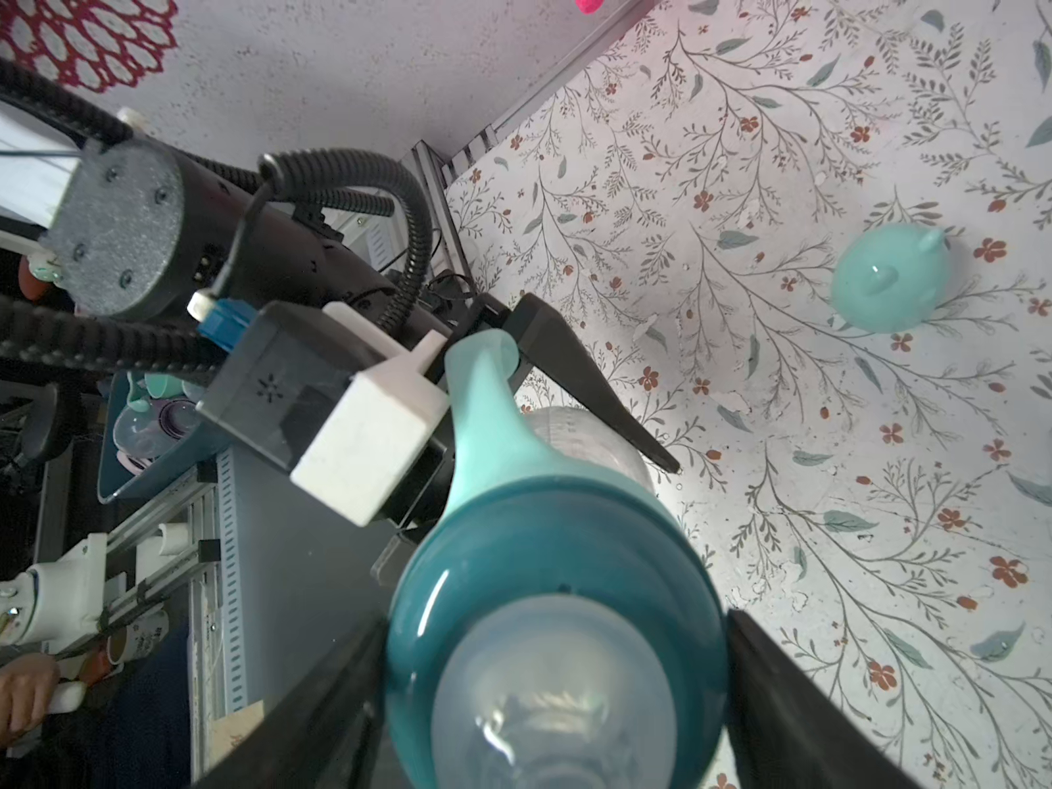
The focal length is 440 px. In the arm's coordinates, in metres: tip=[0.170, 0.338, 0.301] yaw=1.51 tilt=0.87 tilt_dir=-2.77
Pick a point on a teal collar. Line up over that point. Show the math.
Teal collar: pixel (544, 540)
Spot straight below the gripper: (557, 638)
Gap right in the image ~ 0.011 m (measured parallel to the ground, though from here the point appears left of the landing spot)
Gap up in the image ~ 0.019 m
Image right, in the arm's axes = (cos(yaw), sin(yaw)) = (cos(1.51), sin(1.51)) = (0.061, 0.998)
Image up, in the arm's axes = (-sin(yaw), cos(yaw)) = (-0.998, 0.061)
Move = gap right * image right + gap up * image up = 0.011 * (0.061, 0.998) + 0.019 * (-0.998, 0.061) = (-0.018, 0.012) m
Goal = tip + move = (0.170, 0.338) + (-0.018, 0.012) = (0.152, 0.350) m
Length of the move = sqrt((-0.018)**2 + 0.012**2) = 0.022 m
Lined up before moving (within 0.02 m)? 0.022 >= 0.02, so no
